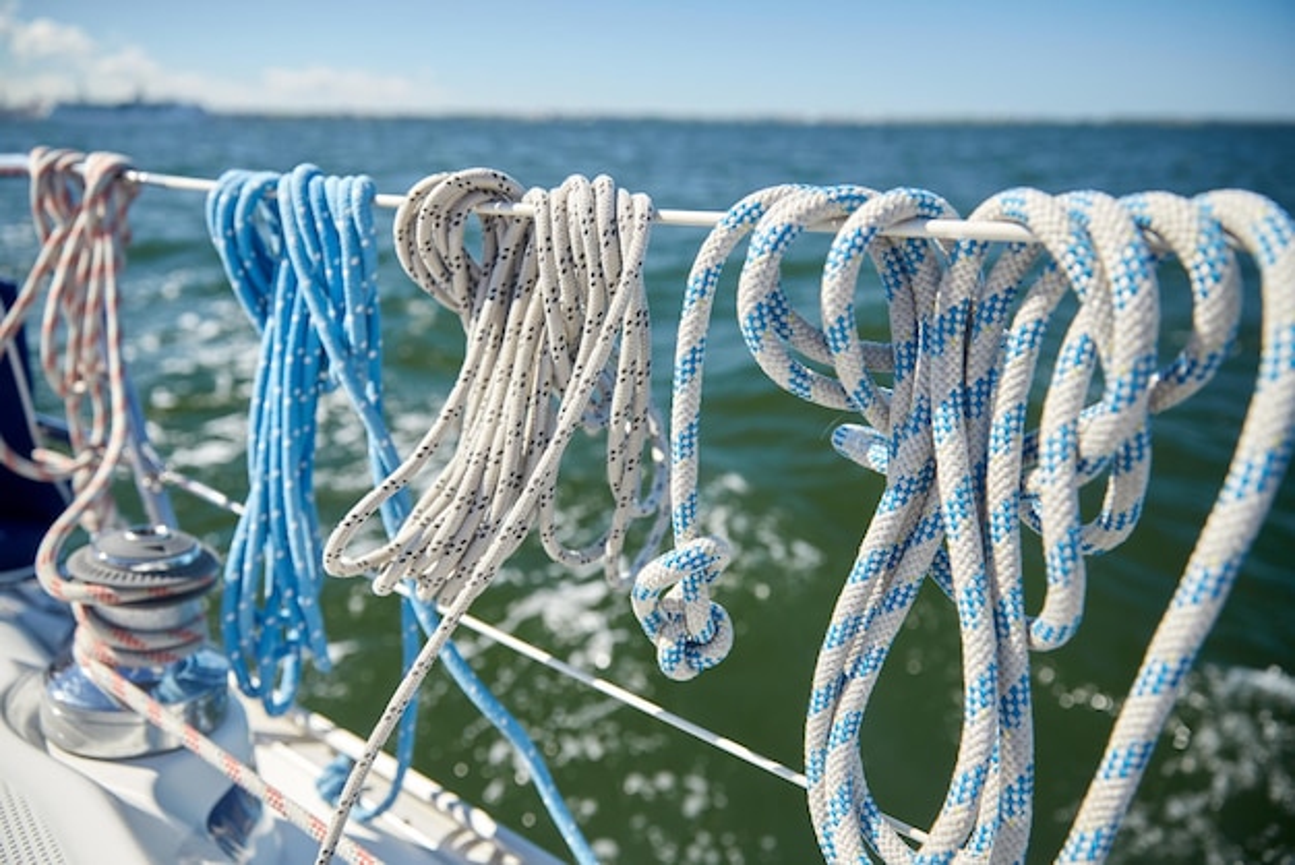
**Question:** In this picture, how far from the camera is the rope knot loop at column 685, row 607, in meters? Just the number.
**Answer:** 0.826

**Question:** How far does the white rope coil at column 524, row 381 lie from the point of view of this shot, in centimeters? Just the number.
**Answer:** 88.4

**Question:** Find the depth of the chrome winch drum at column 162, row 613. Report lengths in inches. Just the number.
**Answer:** 38.5

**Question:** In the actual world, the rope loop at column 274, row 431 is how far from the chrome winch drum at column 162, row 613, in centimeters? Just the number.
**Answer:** 16.1

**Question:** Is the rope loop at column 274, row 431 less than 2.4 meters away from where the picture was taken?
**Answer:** Yes

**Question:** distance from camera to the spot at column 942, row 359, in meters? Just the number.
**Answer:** 0.717

